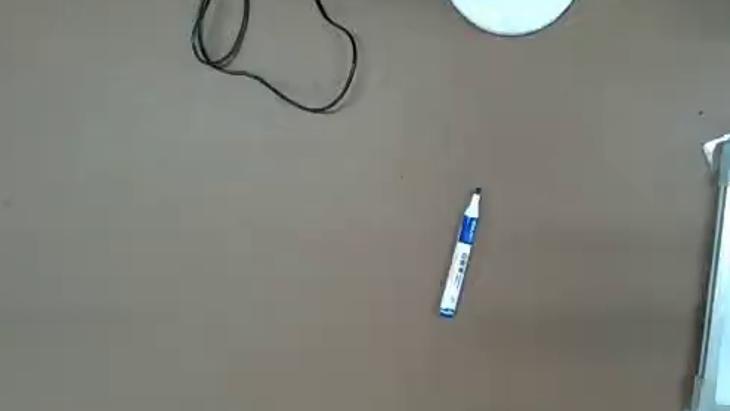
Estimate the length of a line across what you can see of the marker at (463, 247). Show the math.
Real size ≈ 13.7 cm
Edge pixels: (445, 317), (479, 188)
Apparent size = √((479 - 445)² + (317 - 188)²) = 133 px
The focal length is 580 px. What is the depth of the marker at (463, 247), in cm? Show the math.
Distance = focal length · real size / apparent size = 580 · 13.7 / 133 = 59.7 cm
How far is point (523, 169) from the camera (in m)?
0.586
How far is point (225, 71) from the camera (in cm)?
57.0
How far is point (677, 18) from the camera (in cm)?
56.5
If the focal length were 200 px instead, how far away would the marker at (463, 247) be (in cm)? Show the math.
Distance = focal length · real size / apparent size = 200 · 13.7 / 133 = 20.6 cm
